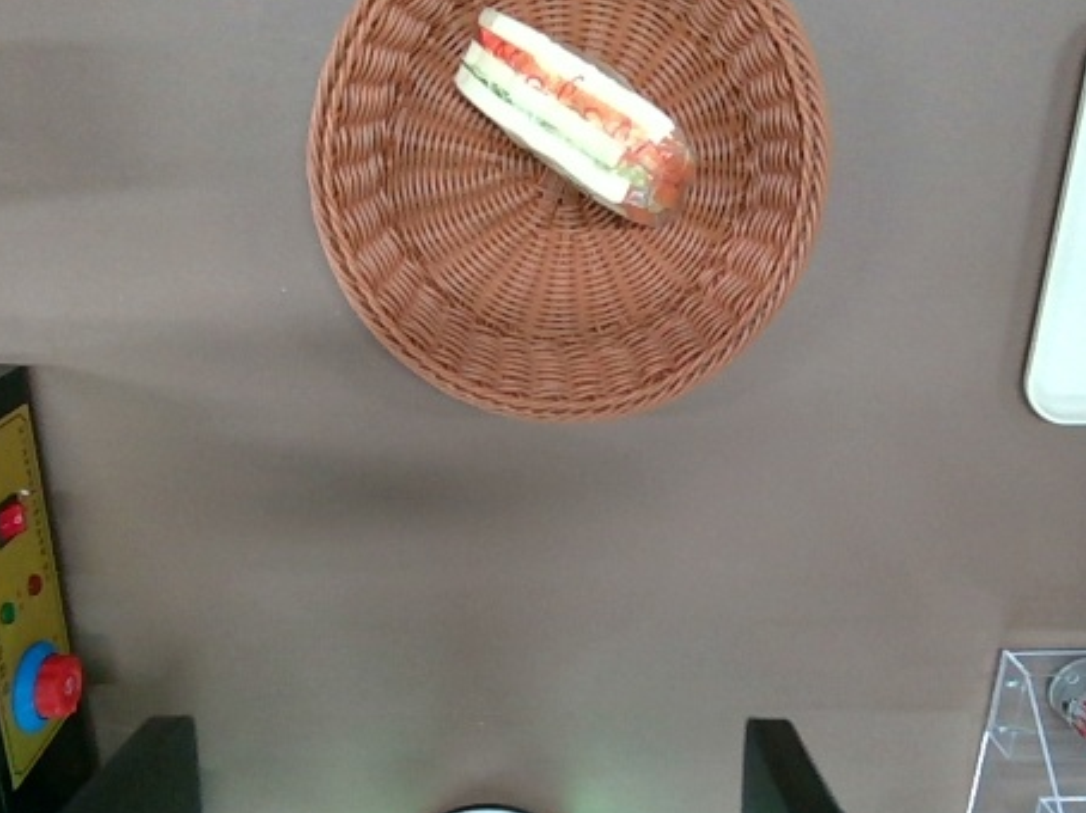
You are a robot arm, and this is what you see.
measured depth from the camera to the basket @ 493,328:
59.4 cm
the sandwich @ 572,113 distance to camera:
46.6 cm
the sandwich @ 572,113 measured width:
5.1 cm
